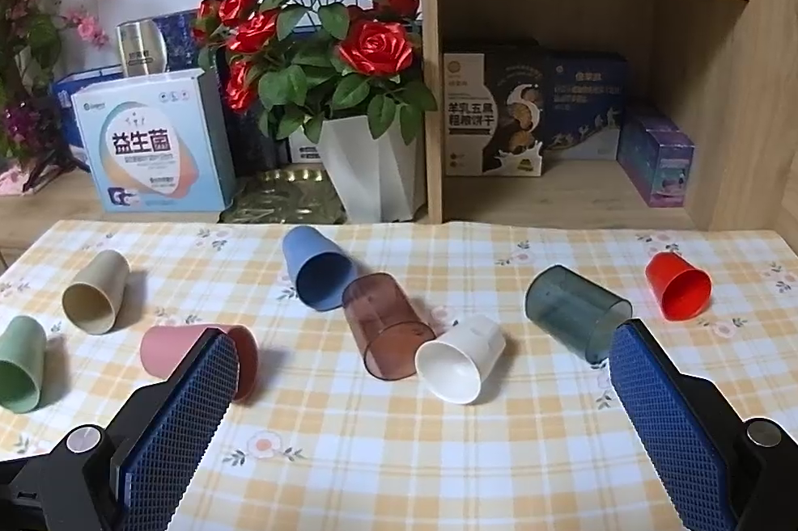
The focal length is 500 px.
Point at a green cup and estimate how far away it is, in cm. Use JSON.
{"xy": [24, 341], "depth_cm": 39.2}
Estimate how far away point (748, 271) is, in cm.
55.4
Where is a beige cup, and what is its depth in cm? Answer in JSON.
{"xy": [92, 301], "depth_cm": 50.0}
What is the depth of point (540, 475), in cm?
34.4
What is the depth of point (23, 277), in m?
0.578
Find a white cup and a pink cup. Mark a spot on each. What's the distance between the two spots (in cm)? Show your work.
White cup: pixel (456, 363), depth ≈ 42.6 cm
Pink cup: pixel (164, 344), depth ≈ 40.6 cm
Gap in the image plane ≈ 26.8 cm
Depth gap = 42.6 - 40.6 = 2.0 cm
Total distance = √(gap in the image plane² + depth gap²) = √(26.8² + 2.0²) = 26.9 cm
